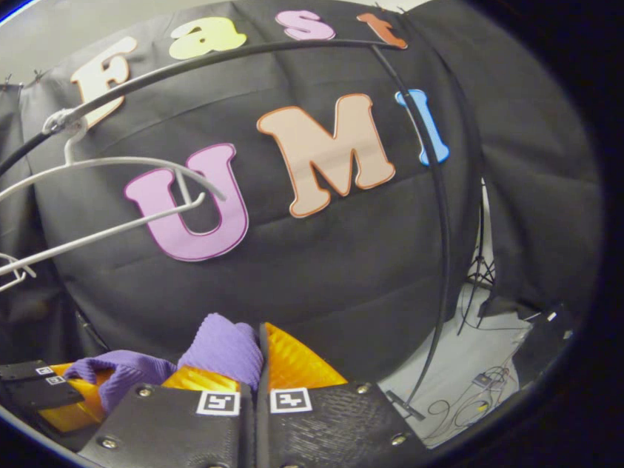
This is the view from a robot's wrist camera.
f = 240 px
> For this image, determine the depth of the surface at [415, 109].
about 266 millimeters
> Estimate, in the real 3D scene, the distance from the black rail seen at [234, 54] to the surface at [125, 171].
about 448 millimeters
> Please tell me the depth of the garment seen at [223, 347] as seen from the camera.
about 95 millimeters
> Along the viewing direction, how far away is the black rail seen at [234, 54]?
about 200 millimeters
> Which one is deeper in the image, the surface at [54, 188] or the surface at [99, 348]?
the surface at [99, 348]
